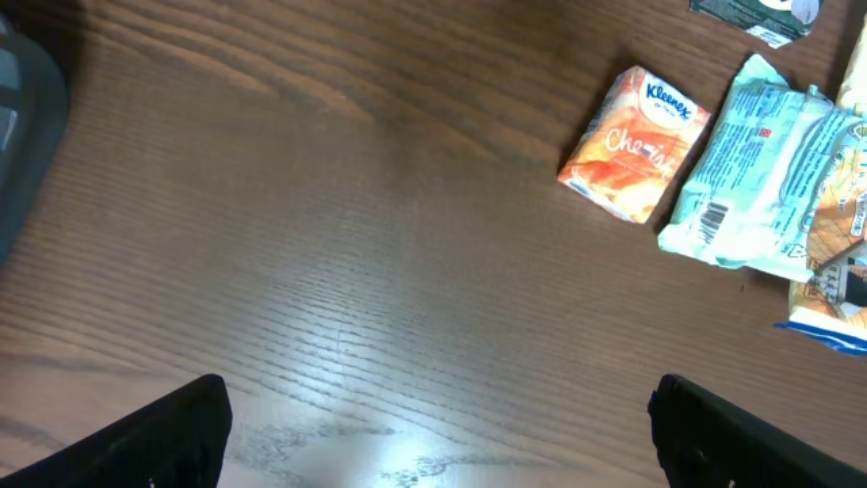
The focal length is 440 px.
Q1. How far does the orange Kleenex pack near (648, 122) sit from the gripper fingertips?
A1. 8.3 inches

Q2. What's the fingertip-to-target distance if the target is the green box near (778, 21)?
A2. 11.7 inches

Q3. Straight-line distance, gripper fingertips to the green packet near (753, 189)?
A3. 9.3 inches

